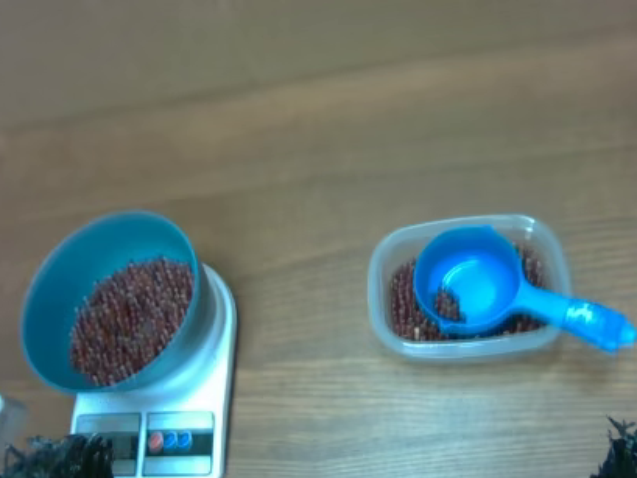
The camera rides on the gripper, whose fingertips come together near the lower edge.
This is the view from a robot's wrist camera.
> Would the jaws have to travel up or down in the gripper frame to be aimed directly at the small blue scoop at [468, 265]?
Move the gripper down.
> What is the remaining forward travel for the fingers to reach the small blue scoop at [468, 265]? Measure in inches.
About 13.7 in.
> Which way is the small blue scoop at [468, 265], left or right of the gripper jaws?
right
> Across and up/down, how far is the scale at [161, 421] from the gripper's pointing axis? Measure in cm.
The gripper should go 18.4 cm left and 24.1 cm down.
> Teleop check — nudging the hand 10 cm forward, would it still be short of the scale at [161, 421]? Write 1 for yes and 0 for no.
1
